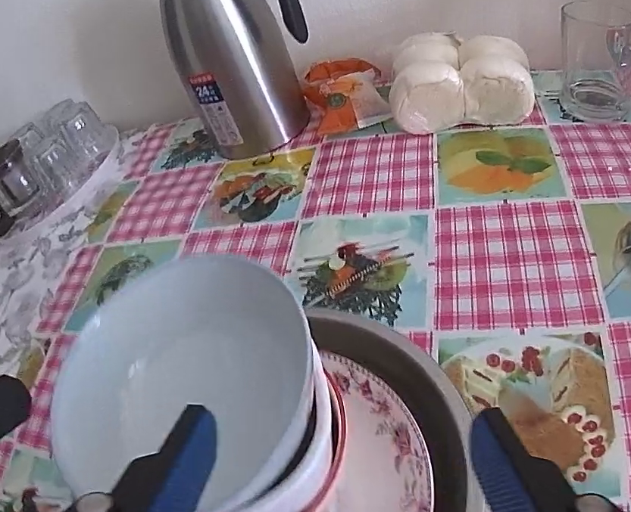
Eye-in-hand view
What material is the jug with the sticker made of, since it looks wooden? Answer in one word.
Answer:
Metal
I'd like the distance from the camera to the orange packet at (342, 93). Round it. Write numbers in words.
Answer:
Forty-nine centimetres.
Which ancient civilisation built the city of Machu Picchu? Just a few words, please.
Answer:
The Inca civilisation
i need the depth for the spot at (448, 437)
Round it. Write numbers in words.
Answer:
Twenty centimetres.
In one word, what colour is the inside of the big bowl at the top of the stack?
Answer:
White
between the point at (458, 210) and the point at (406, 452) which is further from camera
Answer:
The point at (458, 210).
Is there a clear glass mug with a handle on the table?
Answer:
Yes, a clear glass mug stands at the back right of the table.
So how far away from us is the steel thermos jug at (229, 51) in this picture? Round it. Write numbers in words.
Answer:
Forty-five centimetres.
